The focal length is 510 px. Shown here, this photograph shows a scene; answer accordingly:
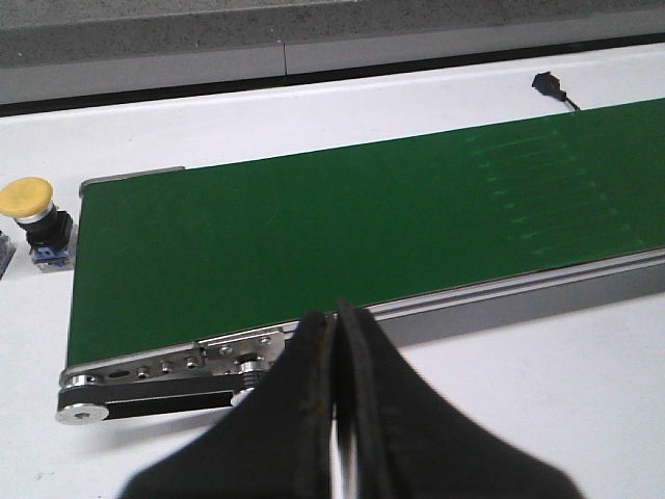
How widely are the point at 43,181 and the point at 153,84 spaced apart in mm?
210

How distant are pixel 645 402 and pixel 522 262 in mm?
132

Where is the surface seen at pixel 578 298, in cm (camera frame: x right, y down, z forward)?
(18.6, 5.5, 39.0)

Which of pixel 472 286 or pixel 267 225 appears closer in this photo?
pixel 472 286

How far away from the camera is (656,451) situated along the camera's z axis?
1.103 ft

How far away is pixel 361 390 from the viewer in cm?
8.4

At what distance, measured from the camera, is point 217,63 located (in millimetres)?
547

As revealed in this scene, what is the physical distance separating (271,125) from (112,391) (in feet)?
1.06

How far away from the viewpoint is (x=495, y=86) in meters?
0.58

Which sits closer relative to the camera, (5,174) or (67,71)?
(5,174)

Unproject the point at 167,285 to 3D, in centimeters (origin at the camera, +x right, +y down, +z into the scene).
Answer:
(-10.9, 3.9, 33.6)

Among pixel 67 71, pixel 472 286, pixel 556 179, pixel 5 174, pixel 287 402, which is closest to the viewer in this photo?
pixel 287 402

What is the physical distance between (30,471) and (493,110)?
0.52 meters

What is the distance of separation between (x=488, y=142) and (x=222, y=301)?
25.0cm

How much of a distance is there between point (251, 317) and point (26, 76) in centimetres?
38.7

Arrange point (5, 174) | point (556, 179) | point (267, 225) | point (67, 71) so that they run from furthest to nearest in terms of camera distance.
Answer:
point (67, 71), point (5, 174), point (556, 179), point (267, 225)

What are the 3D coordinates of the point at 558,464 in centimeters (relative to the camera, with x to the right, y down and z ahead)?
(14.6, 15.4, 33.4)

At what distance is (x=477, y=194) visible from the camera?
386 mm

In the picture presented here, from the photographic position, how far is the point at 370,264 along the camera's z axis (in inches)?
13.64

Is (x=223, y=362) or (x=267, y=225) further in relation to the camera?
(x=267, y=225)

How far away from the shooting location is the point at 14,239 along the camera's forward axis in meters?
0.44

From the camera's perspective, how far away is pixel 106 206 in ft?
1.24

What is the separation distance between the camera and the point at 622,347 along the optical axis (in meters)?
0.38
